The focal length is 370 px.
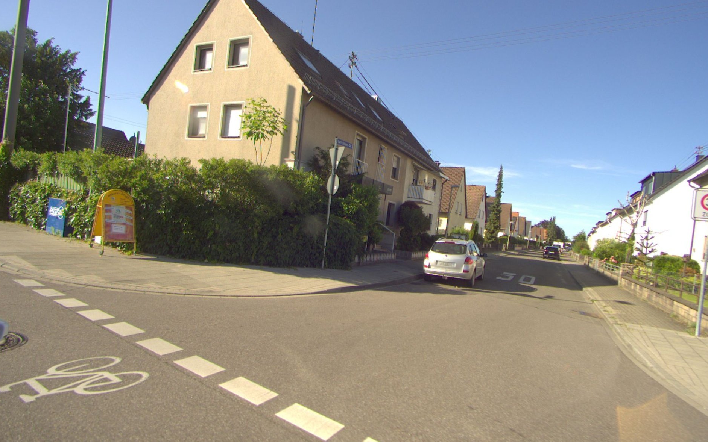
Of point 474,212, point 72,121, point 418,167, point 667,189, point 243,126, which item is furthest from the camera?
point 474,212

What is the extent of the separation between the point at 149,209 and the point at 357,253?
21.1ft

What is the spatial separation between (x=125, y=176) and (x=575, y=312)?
40.3 feet

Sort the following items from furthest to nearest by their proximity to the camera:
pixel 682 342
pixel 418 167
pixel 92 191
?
pixel 418 167, pixel 92 191, pixel 682 342

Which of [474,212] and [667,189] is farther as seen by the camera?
[474,212]

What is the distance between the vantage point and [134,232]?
9078mm

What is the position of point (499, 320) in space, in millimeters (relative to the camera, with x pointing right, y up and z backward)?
(3017, -1980, -7641)

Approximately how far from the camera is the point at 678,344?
697cm

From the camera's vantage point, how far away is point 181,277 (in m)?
7.67

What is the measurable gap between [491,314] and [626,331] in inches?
111

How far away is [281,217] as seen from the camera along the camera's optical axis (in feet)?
33.8

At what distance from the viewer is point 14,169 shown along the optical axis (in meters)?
12.7

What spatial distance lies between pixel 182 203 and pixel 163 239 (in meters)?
0.97

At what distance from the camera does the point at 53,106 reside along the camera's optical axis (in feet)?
62.7

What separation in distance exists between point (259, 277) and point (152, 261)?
256cm

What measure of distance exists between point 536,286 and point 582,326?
6991 mm

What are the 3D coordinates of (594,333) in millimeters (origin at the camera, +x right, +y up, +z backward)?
(5000, -2256, -7608)

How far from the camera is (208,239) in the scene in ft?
31.2

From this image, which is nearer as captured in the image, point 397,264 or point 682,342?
point 682,342

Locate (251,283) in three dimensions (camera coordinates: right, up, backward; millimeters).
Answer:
(-2225, -1322, -8097)

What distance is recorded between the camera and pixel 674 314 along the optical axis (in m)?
9.90

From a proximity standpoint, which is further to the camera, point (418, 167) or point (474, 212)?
point (474, 212)

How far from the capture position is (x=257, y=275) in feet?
29.4
